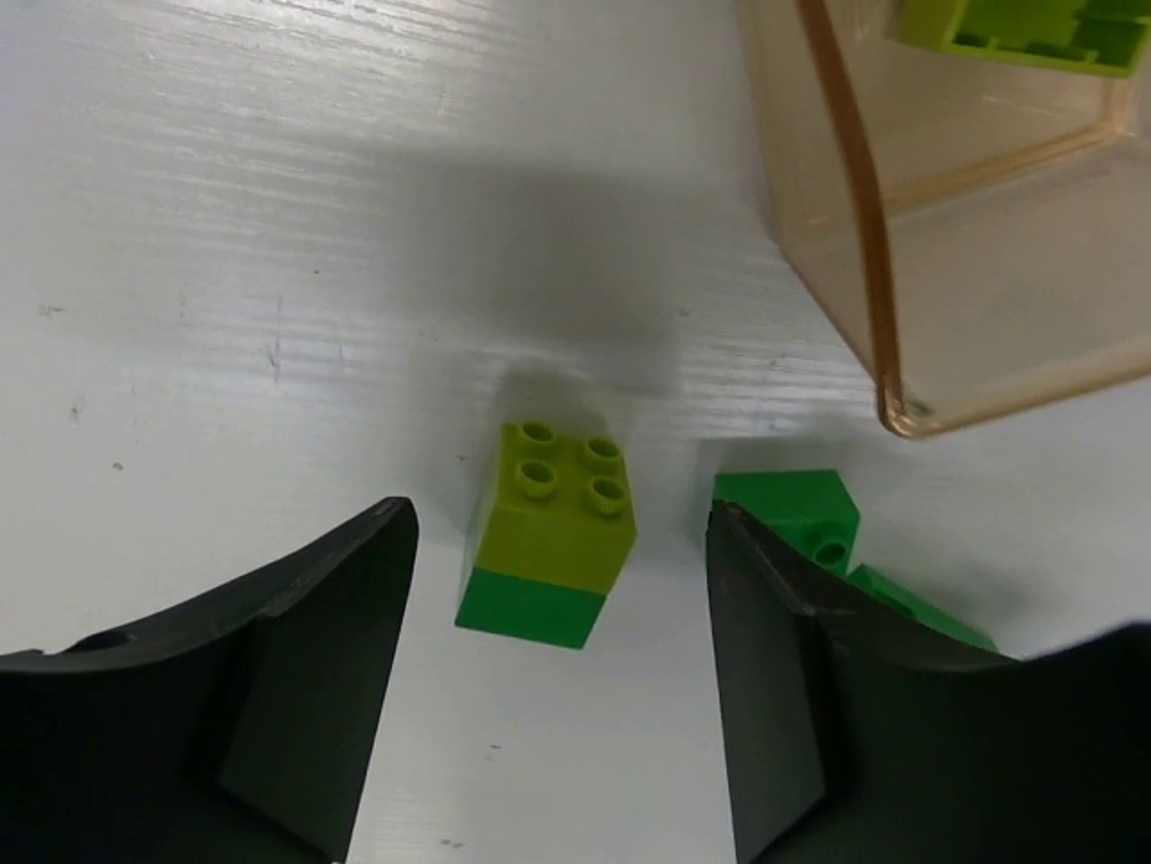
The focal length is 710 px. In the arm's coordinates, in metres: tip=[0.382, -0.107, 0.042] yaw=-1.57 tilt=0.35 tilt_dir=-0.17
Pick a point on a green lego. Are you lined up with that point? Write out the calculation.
Green lego: pixel (1097, 36)
Where the gripper would land: (546, 517)
Offset right in the image ≈ 0.086 m
Offset up in the image ≈ 0.089 m
Image right, in the arm's axes = (cos(yaw), sin(yaw)) = (cos(-1.57), sin(-1.57)) = (0.001, -1.000)
Image up, in the arm's axes = (-sin(yaw), cos(yaw)) = (1.000, 0.001)
Move = offset right · image right + offset up · image up = 0.086 · (0.001, -1.000) + 0.089 · (1.000, 0.001) = (0.089, -0.086) m
New position = tip + move = (0.382, -0.107) + (0.089, -0.086) = (0.471, -0.193) m
Distance to move = √(0.089² + (-0.086)²) = 0.124 m
Lined up (within 0.02 m)? 0.124 ≥ 0.02, so no
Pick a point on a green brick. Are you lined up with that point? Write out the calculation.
Green brick: pixel (500, 603)
Where the gripper would land: (546, 517)
Offset right in the image ≈ -0.011 m
Offset up in the image ≈ -0.024 m
Image right, in the arm's axes = (cos(yaw), sin(yaw)) = (cos(-1.57), sin(-1.57)) = (0.001, -1.000)
Image up, in the arm's axes = (-sin(yaw), cos(yaw)) = (1.000, 0.001)
Move = offset right · image right + offset up · image up = -0.011 · (0.001, -1.000) + (-0.024) · (1.000, 0.001) = (-0.024, 0.011) m
New position = tip + move = (0.382, -0.107) + (-0.024, 0.011) = (0.358, -0.096) m
Distance to move = √((-0.024)² + 0.011²) = 0.026 m
Lined up (within 0.02 m)? 0.026 ≥ 0.02, so no
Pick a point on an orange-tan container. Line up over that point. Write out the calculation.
Orange-tan container: pixel (961, 198)
Where the gripper would land: (546, 517)
Offset right in the image ≈ 0.087 m
Offset up in the image ≈ 0.060 m
Image right, in the arm's axes = (cos(yaw), sin(yaw)) = (cos(-1.57), sin(-1.57)) = (0.001, -1.000)
Image up, in the arm's axes = (-sin(yaw), cos(yaw)) = (1.000, 0.001)
Move = offset right · image right + offset up · image up = 0.087 · (0.001, -1.000) + 0.060 · (1.000, 0.001) = (0.060, -0.087) m
New position = tip + move = (0.382, -0.107) + (0.060, -0.087) = (0.442, -0.194) m
Distance to move = √(0.060² + (-0.087)²) = 0.106 m
Lined up to begin with (within 0.02 m)? 0.106 ≥ 0.02, so no
